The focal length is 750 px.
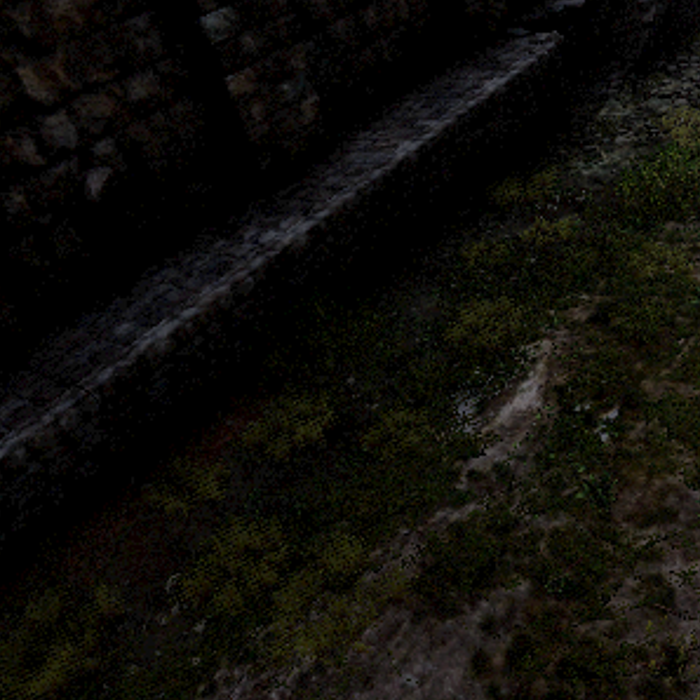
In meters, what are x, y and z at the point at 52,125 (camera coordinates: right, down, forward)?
(-3.08, -2.31, 8.12)

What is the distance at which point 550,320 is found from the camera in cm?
722

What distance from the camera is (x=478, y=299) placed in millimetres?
7623

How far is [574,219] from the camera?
9079mm

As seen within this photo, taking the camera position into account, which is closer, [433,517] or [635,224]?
[433,517]

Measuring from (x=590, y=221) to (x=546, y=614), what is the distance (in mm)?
5554

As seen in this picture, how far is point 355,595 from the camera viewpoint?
16.4 ft

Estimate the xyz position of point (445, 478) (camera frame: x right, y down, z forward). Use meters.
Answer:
(0.76, 1.02, 5.85)

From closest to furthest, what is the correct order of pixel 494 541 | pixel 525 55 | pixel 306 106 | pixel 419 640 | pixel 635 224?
pixel 419 640, pixel 494 541, pixel 635 224, pixel 306 106, pixel 525 55

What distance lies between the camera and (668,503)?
16.8ft

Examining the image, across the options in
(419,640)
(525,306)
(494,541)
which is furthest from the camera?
(525,306)

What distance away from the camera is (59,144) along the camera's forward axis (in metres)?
8.21

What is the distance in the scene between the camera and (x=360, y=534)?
537 cm

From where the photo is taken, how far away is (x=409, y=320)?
810 cm

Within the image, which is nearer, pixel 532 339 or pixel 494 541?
pixel 494 541

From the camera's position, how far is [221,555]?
5.69m

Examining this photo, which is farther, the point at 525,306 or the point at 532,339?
the point at 525,306

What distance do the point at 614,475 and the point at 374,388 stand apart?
2.51 meters

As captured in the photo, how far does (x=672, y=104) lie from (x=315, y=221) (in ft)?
20.4

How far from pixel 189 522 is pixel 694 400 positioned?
14.1ft

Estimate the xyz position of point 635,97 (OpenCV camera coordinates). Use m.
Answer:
(4.45, -3.88, 11.90)

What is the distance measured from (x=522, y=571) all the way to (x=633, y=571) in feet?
2.32

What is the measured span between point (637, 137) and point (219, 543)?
27.1ft
